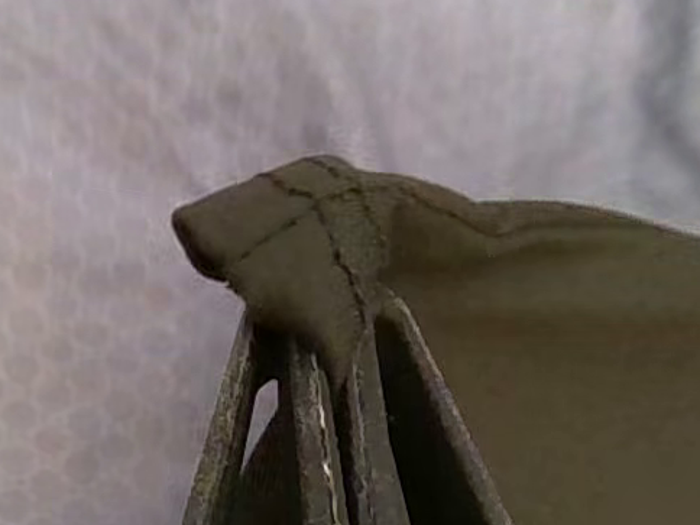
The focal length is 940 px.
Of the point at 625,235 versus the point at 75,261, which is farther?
the point at 625,235

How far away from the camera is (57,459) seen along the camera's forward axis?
0.17 meters

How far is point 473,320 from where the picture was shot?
0.669 feet

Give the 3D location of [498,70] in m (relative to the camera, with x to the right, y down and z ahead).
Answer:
(0.032, -0.043, 0.223)

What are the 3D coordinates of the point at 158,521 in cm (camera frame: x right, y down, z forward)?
(-3.8, 5.1, 17.9)

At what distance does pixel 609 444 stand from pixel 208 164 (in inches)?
4.07

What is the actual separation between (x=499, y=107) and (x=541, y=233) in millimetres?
33

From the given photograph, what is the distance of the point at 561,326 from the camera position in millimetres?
207

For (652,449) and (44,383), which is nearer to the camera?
(44,383)

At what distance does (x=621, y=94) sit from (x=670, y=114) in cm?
1.3

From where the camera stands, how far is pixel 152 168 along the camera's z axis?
0.19m

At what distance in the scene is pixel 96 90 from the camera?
18.9 centimetres

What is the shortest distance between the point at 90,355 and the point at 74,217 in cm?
2.7

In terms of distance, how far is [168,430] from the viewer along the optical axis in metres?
0.18

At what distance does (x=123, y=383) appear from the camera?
18.2cm

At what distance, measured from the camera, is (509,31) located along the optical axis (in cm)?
22.5

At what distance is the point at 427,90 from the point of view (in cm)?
21.6

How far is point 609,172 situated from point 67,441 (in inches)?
5.39

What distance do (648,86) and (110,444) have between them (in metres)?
0.15

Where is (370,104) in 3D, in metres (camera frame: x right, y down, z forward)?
(0.004, -0.034, 0.210)
